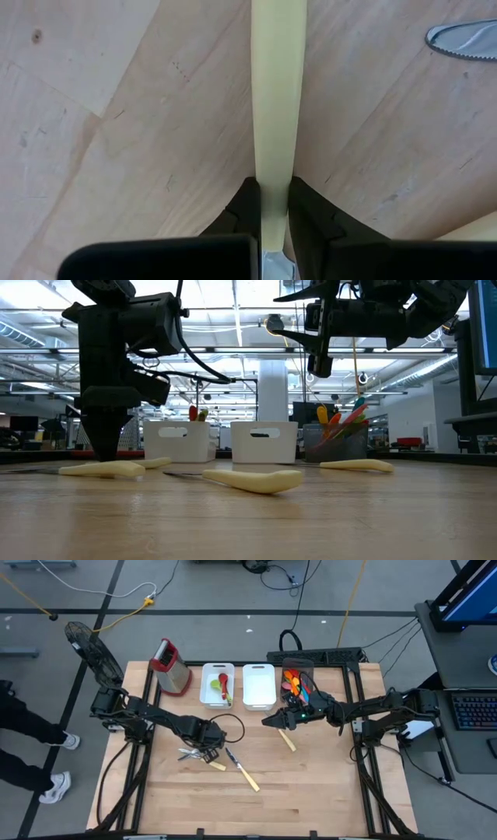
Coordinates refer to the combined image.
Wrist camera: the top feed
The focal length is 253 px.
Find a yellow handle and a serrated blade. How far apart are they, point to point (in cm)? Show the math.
Yellow handle: pixel (272, 183), depth: about 9.5 cm
Serrated blade: pixel (466, 35), depth: about 8.3 cm
Gap across the image: about 8.2 cm
Depth gap = 9.5 - 8.3 = 1.2 cm
Distance = sqrt(gap across the image^2 + depth gap^2) = sqrt(8.2^2 + 1.2^2) = 8.3 cm
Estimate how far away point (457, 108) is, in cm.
9.0
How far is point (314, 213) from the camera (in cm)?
7.2
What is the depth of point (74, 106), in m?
0.102
